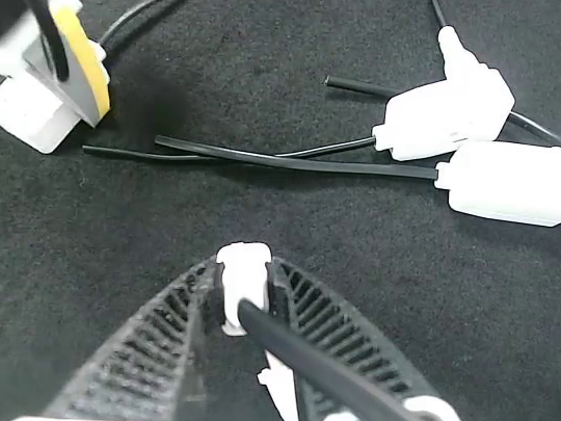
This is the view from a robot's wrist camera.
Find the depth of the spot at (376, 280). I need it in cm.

20.0cm.

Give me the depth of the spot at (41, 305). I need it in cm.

19.5cm.

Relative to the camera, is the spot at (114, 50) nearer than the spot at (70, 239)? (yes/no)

No.

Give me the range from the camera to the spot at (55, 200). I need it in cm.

21.1cm.

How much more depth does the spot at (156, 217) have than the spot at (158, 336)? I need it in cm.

11.2cm.

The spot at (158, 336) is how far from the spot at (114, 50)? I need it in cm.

18.5cm.

